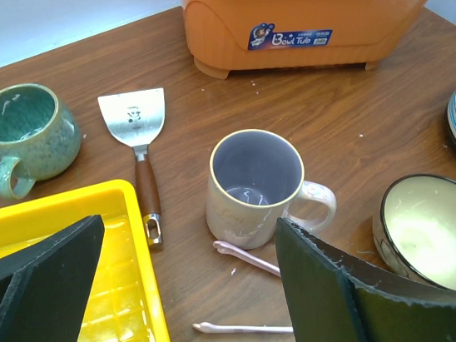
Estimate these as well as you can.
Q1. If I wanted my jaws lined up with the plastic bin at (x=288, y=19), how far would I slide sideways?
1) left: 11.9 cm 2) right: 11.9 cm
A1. 2

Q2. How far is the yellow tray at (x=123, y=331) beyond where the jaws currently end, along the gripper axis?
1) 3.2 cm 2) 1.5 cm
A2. 2

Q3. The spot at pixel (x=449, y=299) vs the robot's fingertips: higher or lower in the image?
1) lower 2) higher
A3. 1

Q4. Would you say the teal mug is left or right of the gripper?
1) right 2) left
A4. 2

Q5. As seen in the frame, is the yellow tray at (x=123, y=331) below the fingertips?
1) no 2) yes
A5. 2

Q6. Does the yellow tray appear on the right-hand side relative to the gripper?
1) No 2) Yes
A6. 1

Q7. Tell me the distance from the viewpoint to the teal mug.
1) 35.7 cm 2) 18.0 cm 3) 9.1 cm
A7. 1

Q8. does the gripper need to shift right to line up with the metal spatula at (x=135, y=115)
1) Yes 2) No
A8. 2

